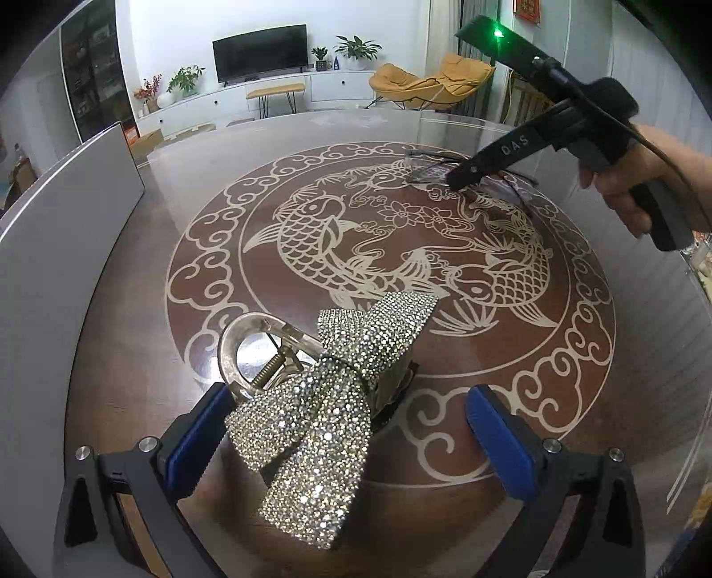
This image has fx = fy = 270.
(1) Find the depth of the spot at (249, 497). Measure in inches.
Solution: 3.3 in, roughly.
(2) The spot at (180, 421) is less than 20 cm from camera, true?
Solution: yes
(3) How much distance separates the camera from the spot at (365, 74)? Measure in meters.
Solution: The depth is 2.044 m.
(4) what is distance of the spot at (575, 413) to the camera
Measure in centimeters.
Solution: About 9.8 cm.
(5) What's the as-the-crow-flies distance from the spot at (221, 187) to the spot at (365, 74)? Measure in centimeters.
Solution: I get 291.5 cm.
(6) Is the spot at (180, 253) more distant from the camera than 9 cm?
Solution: yes
